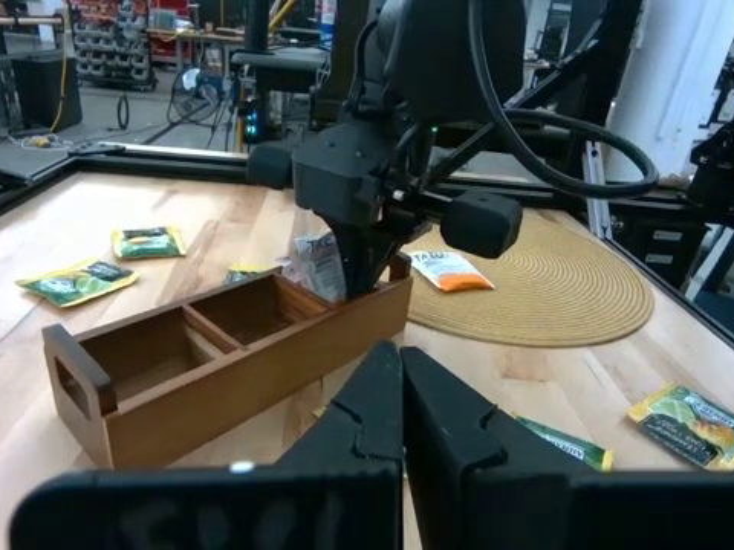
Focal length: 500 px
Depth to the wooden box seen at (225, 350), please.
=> About 30.0 centimetres.
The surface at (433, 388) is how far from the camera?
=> About 8.2 centimetres.
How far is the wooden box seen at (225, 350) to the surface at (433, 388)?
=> About 24.0 centimetres.
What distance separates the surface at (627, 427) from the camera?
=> About 33.0 centimetres.
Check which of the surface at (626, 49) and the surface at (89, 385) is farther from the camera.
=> The surface at (626, 49).
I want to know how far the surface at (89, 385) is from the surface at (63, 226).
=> About 37.2 centimetres.
